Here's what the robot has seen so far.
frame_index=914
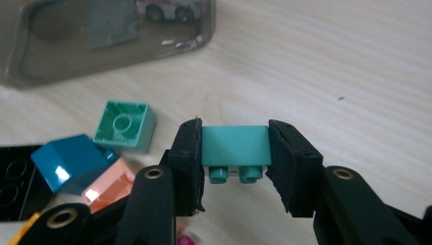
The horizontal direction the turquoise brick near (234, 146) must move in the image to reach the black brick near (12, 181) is left.
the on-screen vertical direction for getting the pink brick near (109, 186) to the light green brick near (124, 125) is up
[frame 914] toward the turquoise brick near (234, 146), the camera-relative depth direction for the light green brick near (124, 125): closer
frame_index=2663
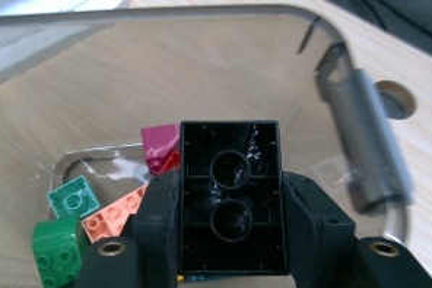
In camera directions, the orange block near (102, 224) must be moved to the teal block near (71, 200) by 27 millimeters left, 17 millimeters up and 9 millimeters forward.
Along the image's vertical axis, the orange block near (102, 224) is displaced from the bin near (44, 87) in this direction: down.
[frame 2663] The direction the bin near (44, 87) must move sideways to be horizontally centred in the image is right.
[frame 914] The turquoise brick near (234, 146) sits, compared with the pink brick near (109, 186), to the right in the photo.
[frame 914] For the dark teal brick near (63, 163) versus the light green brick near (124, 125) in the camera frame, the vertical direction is down.
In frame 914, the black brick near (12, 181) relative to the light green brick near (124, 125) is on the left.
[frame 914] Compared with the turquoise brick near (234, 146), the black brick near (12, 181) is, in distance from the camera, farther.
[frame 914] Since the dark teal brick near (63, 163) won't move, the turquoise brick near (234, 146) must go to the left in the image to meet it.
